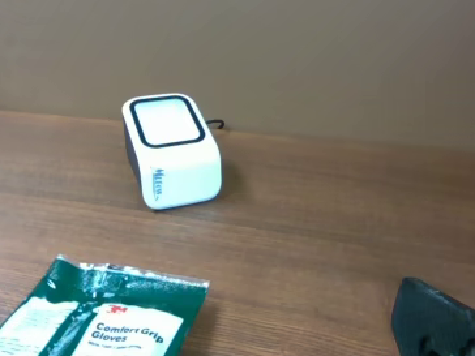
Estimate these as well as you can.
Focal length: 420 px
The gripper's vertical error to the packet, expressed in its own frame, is 16.3 centimetres down.
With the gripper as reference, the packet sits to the left.
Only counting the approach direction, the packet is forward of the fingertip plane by 13.8 centimetres.
